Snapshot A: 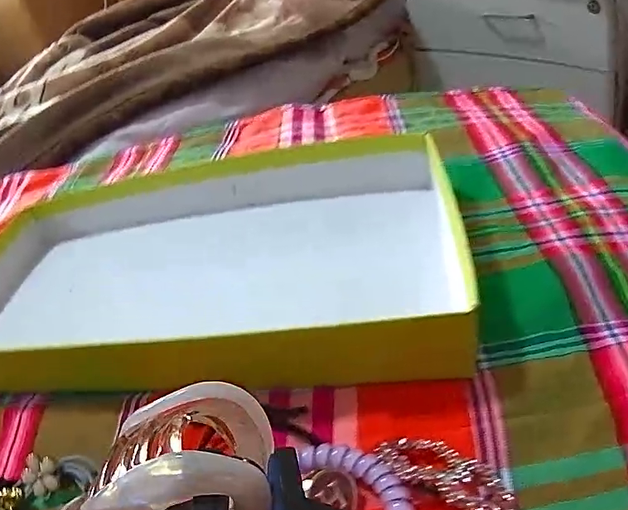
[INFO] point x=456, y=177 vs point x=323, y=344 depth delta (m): 0.128
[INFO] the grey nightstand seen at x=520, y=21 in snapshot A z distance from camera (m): 0.759
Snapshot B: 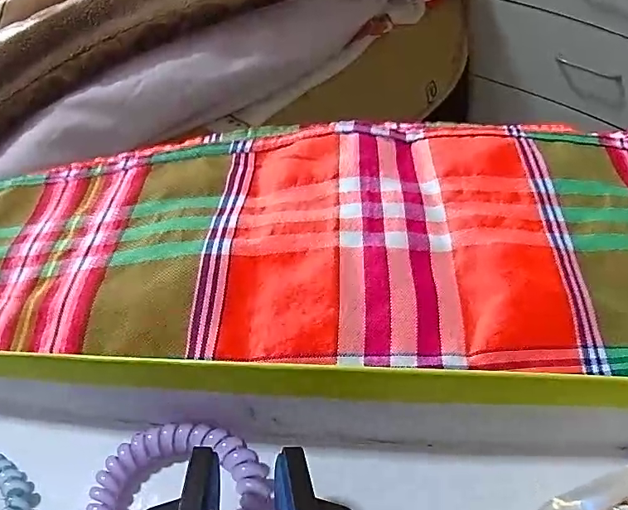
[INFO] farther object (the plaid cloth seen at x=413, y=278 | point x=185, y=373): plaid cloth seen at x=413, y=278
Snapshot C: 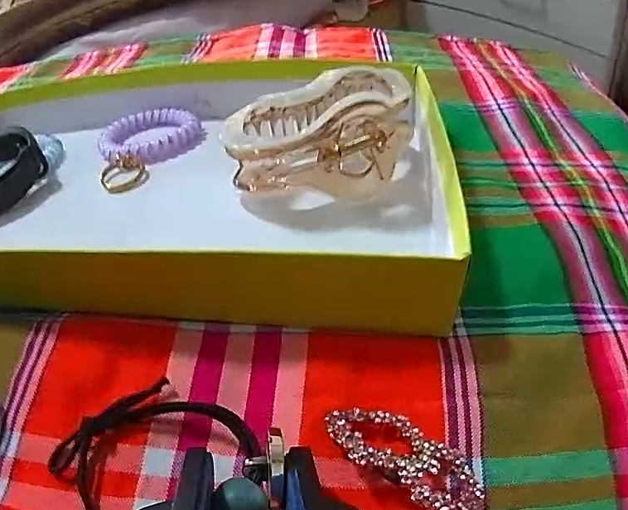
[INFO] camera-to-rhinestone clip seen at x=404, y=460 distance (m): 0.122
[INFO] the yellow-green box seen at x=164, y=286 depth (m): 0.151
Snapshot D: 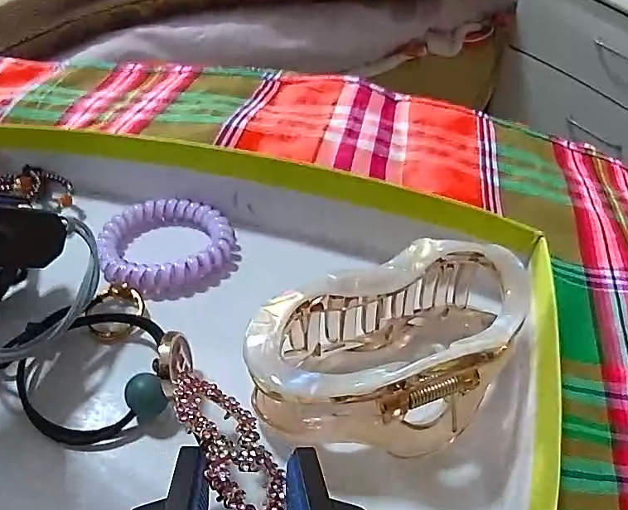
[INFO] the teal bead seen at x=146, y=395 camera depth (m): 0.134
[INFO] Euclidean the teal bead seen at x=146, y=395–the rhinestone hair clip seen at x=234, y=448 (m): 0.030
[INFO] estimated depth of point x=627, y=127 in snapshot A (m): 0.895
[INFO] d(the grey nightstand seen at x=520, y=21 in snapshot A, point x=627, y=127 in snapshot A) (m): 0.346
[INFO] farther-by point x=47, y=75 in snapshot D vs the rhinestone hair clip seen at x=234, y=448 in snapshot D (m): 0.188
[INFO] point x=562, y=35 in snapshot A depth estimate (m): 0.727
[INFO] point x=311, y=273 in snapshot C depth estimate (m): 0.143
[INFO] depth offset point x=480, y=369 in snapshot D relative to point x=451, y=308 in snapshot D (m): -0.024
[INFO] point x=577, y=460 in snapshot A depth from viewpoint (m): 0.145
